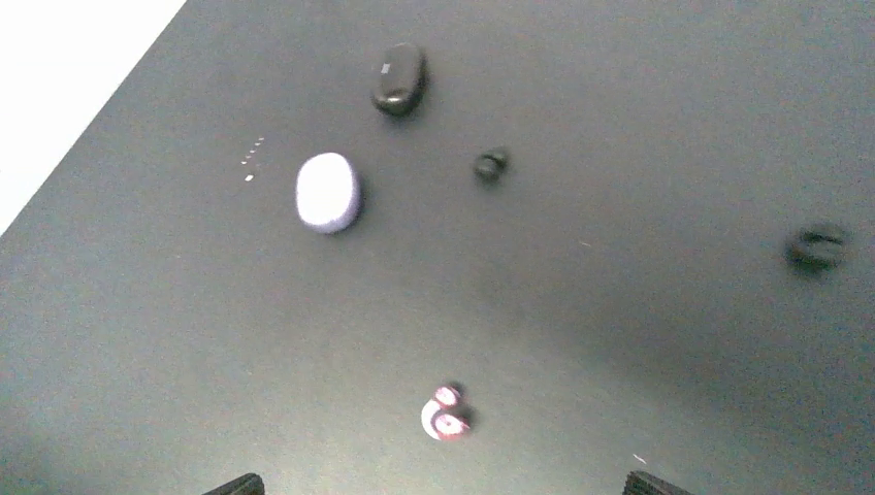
Query: Determine the vector, in m, from the camera's origin to the purple-and-white earbud, with components along x right, y down, z forward.
Result: 0.008, 0.094, 0.248
